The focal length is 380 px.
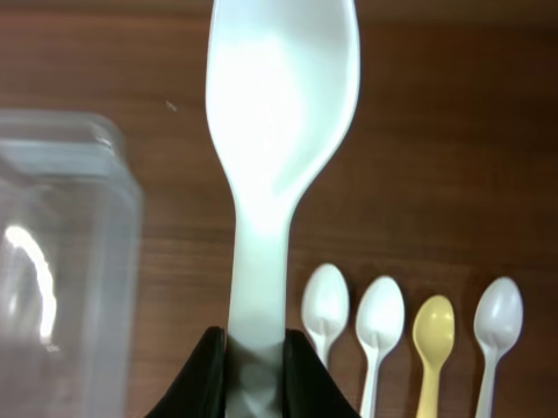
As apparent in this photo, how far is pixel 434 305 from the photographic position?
1.034 ft

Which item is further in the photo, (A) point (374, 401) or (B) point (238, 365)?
(A) point (374, 401)

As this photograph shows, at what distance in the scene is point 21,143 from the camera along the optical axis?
331mm

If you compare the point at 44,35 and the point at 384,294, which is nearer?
the point at 384,294

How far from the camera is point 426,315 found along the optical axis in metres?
0.314

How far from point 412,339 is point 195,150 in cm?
24.9

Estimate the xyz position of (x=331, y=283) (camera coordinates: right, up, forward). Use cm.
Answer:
(4.2, -6.1, 30.9)

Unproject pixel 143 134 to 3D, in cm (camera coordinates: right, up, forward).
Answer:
(-12.7, 7.0, 34.5)

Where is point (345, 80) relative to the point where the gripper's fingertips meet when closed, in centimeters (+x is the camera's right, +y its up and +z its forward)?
(2.9, 7.7, 3.3)

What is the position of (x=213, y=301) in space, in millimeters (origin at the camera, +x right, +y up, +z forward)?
(-55, -77, 312)

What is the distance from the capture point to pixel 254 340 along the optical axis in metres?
0.092

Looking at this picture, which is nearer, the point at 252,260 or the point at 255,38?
the point at 252,260

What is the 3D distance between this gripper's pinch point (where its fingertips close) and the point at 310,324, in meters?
0.221

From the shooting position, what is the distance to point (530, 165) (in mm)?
372

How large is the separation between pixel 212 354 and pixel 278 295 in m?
0.026

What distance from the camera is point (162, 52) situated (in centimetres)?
37.0

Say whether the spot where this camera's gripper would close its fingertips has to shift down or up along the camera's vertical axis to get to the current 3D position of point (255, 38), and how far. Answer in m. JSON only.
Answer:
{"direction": "up", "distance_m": 0.092}

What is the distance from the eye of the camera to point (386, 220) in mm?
344

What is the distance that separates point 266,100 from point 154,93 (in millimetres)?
273

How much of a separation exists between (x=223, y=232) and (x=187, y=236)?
31 mm

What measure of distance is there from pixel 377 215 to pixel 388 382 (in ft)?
0.455

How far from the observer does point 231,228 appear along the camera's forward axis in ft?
1.081

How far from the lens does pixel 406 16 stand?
39.9 centimetres

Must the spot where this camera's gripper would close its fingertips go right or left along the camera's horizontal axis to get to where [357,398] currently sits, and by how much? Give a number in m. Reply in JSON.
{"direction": "right", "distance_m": 0.068}

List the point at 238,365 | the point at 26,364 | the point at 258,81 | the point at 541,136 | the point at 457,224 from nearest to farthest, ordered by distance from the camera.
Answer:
the point at 238,365 < the point at 258,81 < the point at 26,364 < the point at 457,224 < the point at 541,136

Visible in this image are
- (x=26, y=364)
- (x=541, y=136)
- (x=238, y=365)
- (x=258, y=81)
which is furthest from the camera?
(x=541, y=136)

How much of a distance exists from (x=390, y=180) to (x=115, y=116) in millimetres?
264
